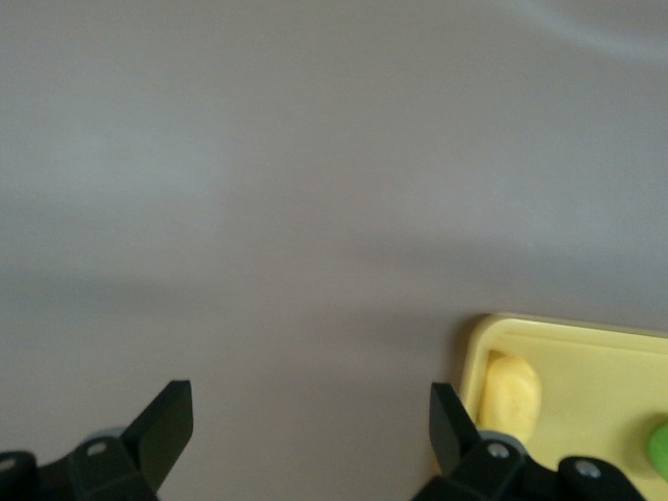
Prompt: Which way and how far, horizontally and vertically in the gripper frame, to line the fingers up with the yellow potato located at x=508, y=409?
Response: Move the gripper 193 mm right and 125 mm down.

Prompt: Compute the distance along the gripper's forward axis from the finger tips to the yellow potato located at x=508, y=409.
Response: 254 mm along the approach axis.

